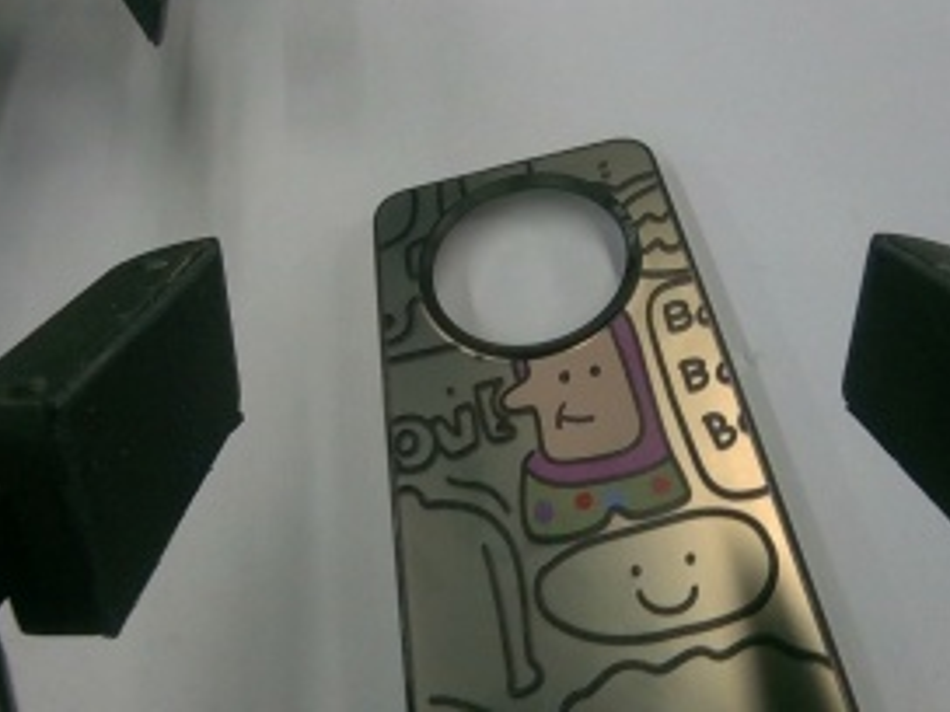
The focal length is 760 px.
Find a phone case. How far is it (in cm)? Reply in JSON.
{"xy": [605, 577], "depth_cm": 14.7}
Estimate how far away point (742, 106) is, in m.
0.219
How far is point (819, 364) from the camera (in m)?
0.171
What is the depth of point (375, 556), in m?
0.166
